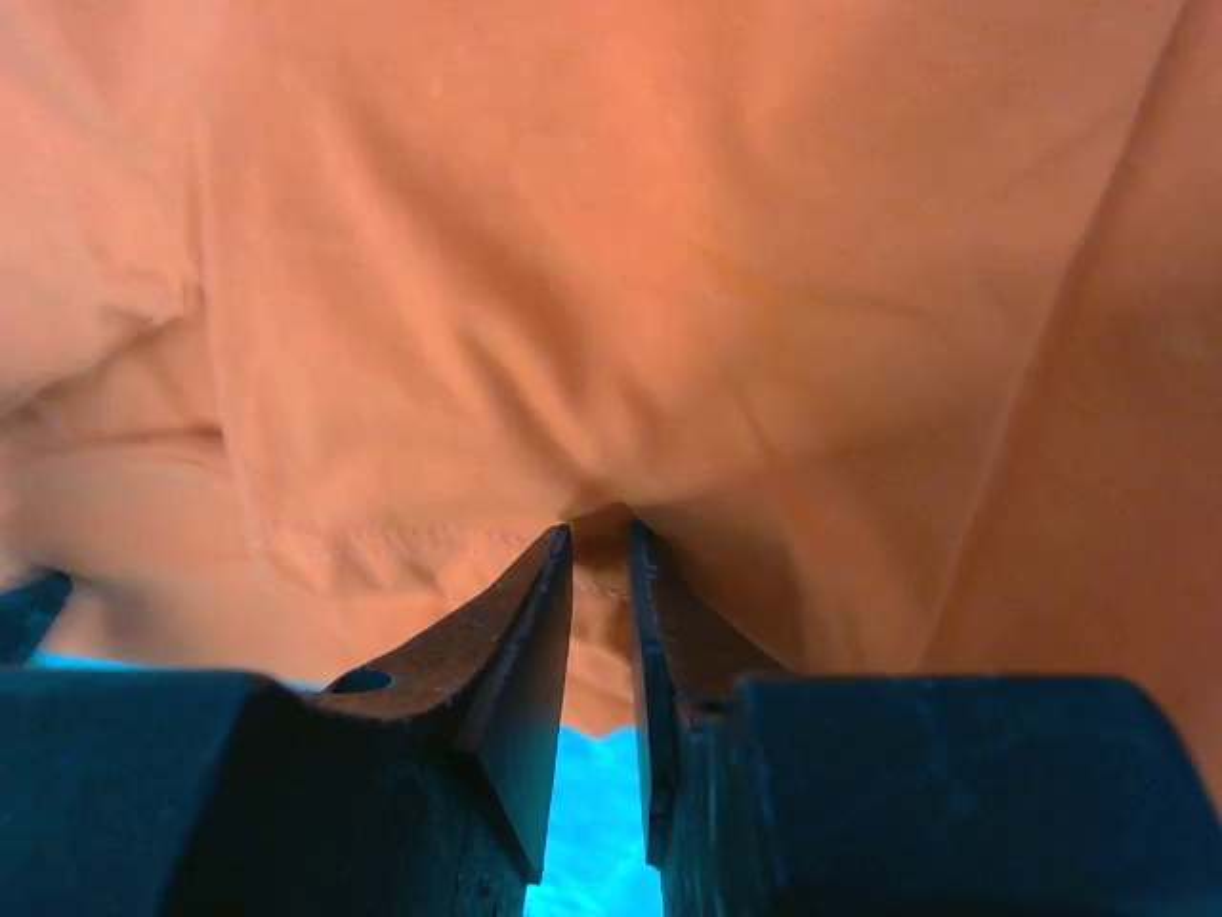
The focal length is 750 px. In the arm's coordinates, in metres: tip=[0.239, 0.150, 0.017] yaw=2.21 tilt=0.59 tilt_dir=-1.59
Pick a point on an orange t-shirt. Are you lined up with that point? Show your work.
Orange t-shirt: at (632, 287)
Where the gripper would land: (599, 547)
Gap right in the image ≈ 0.007 m
Gap up in the image ≈ 0.053 m
Image right, in the arm's axes = (cos(yaw), sin(yaw)) = (cos(2.21), sin(2.21)) = (-0.597, 0.803)
Image up, in the arm's axes = (-sin(yaw), cos(yaw)) = (-0.803, -0.597)
Move = gap right × image right + gap up × image up = 0.007 × (-0.597, 0.803) + 0.053 × (-0.803, -0.597) = (-0.047, -0.026) m
Target = tip + move = (0.239, 0.150) + (-0.047, -0.026) = (0.192, 0.124) m
Length of the move = √((-0.047)² + (-0.026)²) = 0.054 m
Lined up (within 0.02 m)? 0.054 ≥ 0.02, so no
